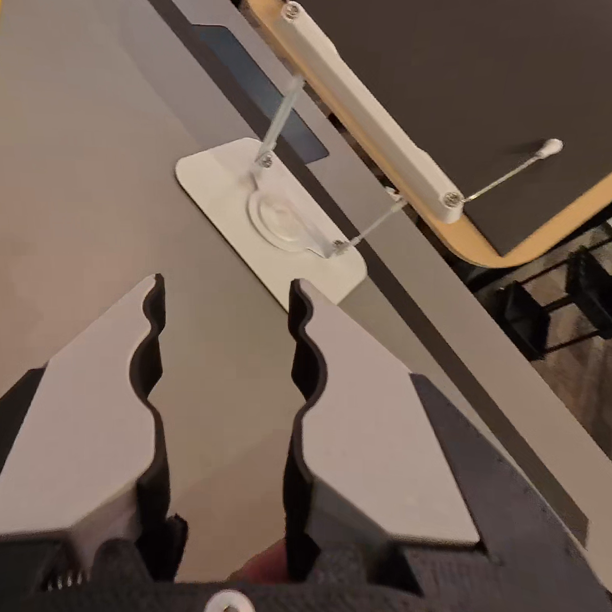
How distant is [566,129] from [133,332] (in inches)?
15.31

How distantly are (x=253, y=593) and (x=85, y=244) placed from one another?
13.69 inches

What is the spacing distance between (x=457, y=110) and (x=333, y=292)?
0.208 m

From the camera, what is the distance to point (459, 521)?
0.068 metres

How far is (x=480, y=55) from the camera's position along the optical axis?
1.217 feet

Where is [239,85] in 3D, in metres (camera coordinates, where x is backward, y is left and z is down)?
(-0.597, 0.099, -0.303)

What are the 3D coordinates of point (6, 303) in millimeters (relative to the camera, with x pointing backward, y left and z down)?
(-272, 214, -2)

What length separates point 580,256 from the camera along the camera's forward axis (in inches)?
82.56

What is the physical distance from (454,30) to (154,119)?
0.293 metres

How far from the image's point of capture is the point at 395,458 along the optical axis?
0.077 metres

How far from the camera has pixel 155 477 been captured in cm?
6.6

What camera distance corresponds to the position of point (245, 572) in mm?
283

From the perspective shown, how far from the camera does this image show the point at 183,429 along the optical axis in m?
0.313

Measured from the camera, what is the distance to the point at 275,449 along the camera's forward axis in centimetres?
35.8

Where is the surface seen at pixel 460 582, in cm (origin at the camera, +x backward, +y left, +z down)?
(-6.0, -1.9, 3.7)

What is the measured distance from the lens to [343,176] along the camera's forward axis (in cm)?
64.7
